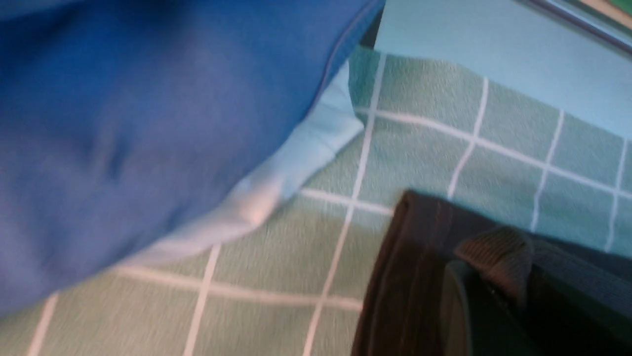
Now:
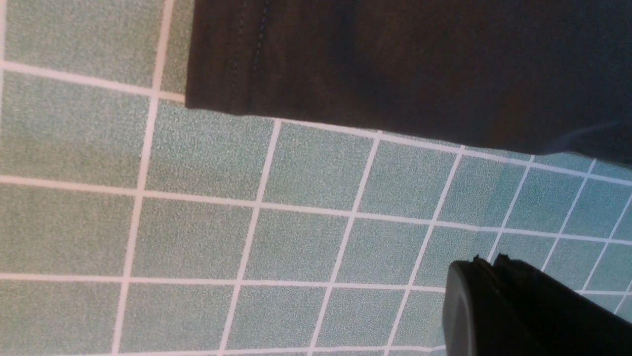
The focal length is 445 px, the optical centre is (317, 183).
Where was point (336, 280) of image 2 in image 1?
out of view
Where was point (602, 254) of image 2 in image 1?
out of view
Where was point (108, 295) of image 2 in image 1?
out of view
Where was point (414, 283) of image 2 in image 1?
out of view
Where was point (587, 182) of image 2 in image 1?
out of view
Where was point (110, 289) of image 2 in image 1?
out of view
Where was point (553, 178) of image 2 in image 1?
out of view
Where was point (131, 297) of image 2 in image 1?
out of view
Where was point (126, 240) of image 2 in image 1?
out of view
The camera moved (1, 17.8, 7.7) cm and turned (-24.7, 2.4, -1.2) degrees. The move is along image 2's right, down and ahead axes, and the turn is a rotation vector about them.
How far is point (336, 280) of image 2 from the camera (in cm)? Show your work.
Match in image 1: out of view, so can't triangulate
Depth by eye ≈ 22.5 cm
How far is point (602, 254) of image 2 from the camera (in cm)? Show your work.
Match in image 1: out of view, so can't triangulate
Depth by eye ≈ 29.4 cm
